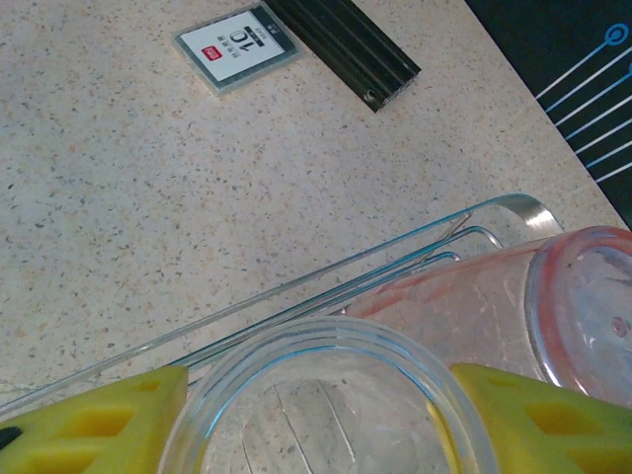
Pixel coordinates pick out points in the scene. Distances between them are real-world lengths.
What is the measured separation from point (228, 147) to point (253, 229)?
63 millimetres

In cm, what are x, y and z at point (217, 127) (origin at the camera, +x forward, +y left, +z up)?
(27.6, 7.1, 8.1)

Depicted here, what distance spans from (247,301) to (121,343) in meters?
0.073

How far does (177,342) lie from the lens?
22.0 centimetres

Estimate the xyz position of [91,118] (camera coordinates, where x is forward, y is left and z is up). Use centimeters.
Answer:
(24.7, 14.6, 7.9)

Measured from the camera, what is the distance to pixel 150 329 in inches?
8.55

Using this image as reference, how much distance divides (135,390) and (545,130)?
455 mm

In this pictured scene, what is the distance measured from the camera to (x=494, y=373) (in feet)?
0.271

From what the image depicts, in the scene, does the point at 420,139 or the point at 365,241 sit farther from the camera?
the point at 420,139

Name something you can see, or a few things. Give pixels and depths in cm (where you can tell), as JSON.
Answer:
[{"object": "pink cup", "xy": [494, 296], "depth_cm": 12.4}, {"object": "clear cup", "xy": [326, 384]}]

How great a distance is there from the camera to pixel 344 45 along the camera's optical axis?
32.4cm

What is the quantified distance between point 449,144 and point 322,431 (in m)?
0.263

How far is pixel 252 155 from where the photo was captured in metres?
0.277

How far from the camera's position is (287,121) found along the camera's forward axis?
298 mm

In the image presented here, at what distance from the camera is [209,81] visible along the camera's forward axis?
0.279m

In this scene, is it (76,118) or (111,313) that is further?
(76,118)

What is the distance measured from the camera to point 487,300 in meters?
0.126

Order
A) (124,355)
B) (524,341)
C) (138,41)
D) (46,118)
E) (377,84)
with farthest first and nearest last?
(377,84), (138,41), (46,118), (124,355), (524,341)
